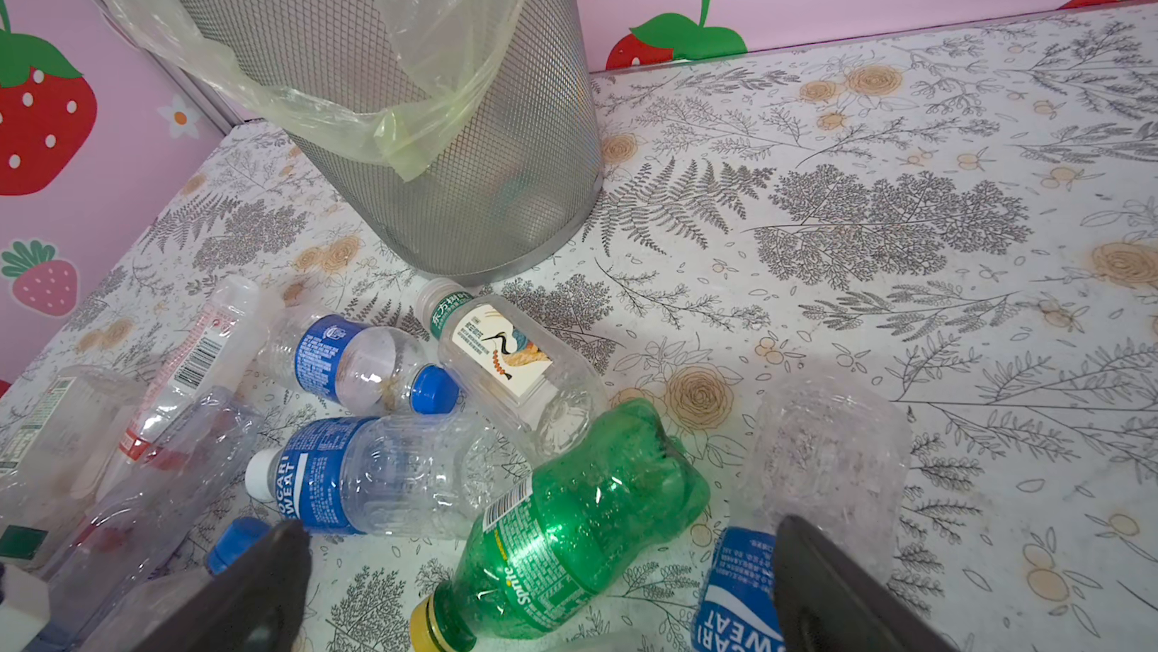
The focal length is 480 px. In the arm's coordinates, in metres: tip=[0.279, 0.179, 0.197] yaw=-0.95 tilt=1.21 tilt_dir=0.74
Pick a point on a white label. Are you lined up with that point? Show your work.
White label: at (509, 354)
Where the gripper would land if it went straight down: (653, 650)
Offset right in the picture ≈ -0.054 m
Offset up in the picture ≈ 0.124 m
Picture right, in the arm's axes = (cos(yaw), sin(yaw)) = (cos(-0.95), sin(-0.95)) = (0.582, -0.813)
Picture up, in the arm's axes = (-sin(yaw), cos(yaw)) = (0.813, 0.582)
Move = offset right × picture right + offset up × picture up = -0.054 × (0.582, -0.813) + 0.124 × (0.813, 0.582) = (0.069, 0.116) m
New position = tip + move = (0.279, 0.179) + (0.069, 0.116) = (0.348, 0.295) m
Distance to move = √(0.069² + 0.116²) = 0.135 m
Lined up (within 0.02 m)? 0.135 ≥ 0.02, so no
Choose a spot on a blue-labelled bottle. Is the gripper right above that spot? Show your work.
Blue-labelled bottle: at (745, 613)
Where the gripper would land if it went straight down: (653, 650)
Offset right in the picture ≈ 0.042 m
Offset up in the picture ≈ 0.004 m
Picture right, in the arm's axes = (cos(yaw), sin(yaw)) = (cos(-0.95), sin(-0.95)) = (0.582, -0.813)
Picture up, in the arm's axes = (-sin(yaw), cos(yaw)) = (0.813, 0.582)
Move = offset right × picture right + offset up × picture up = 0.042 × (0.582, -0.813) + 0.004 × (0.813, 0.582) = (0.028, -0.032) m
New position = tip + move = (0.279, 0.179) + (0.028, -0.032) = (0.307, 0.147) m
Distance to move = √(0.028² + (-0.032)²) = 0.043 m
Lined up (within 0.02 m)? 0.043 ≥ 0.02, so no
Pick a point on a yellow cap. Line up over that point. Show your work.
Yellow cap: at (435, 634)
Where the gripper would land if it went straight down: (653, 650)
Offset right in the picture ≈ -0.101 m
Offset up in the picture ≈ 0.007 m
Picture right, in the arm's axes = (cos(yaw), sin(yaw)) = (cos(-0.95), sin(-0.95)) = (0.582, -0.813)
Picture up, in the arm's axes = (-sin(yaw), cos(yaw)) = (0.813, 0.582)
Move = offset right × picture right + offset up × picture up = -0.101 × (0.582, -0.813) + 0.007 × (0.813, 0.582) = (-0.053, 0.086) m
New position = tip + move = (0.279, 0.179) + (-0.053, 0.086) = (0.226, 0.265) m
Distance to move = √((-0.053)² + 0.086²) = 0.101 m
Lined up to begin with (within 0.02 m)? 0.101 ≥ 0.02, so no
